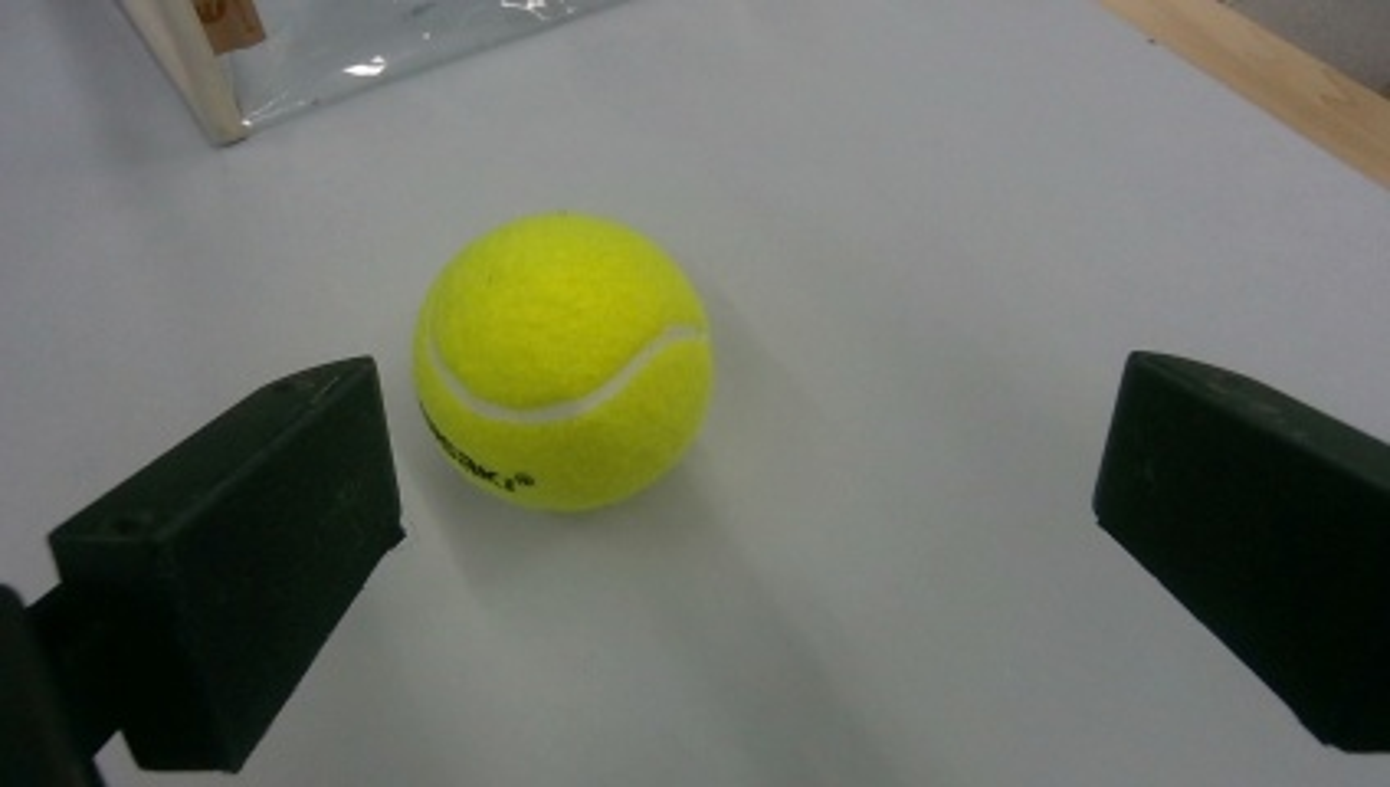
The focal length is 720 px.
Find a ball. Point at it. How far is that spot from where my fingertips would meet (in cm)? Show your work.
Where the fingertips would meet: at (750, 434), depth ≈ 11.2 cm
Ball: at (562, 359), depth ≈ 13.3 cm
Ahead = object depth − fingertip depth = 13.3 − 11.2 = 2.1 cm
Right of the fingertips ≈ -3.3 cm
Down from the fingertips ≈ -1.3 cm
Distance = √(ahead² + right² + down²) = √(2.1² + (-3.3)² + (-1.3)²) = 4.1 cm
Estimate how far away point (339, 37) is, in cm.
27.2
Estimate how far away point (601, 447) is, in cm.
13.9
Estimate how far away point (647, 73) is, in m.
0.27
